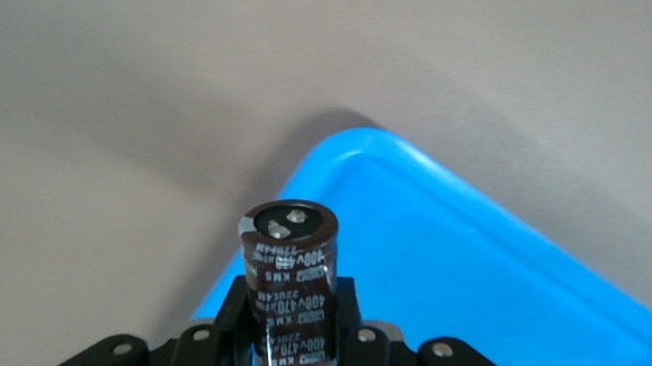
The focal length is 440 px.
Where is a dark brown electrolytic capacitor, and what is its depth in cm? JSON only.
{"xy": [289, 295], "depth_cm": 12.6}
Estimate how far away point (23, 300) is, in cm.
27.9
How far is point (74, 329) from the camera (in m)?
0.286
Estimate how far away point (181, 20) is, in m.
0.239
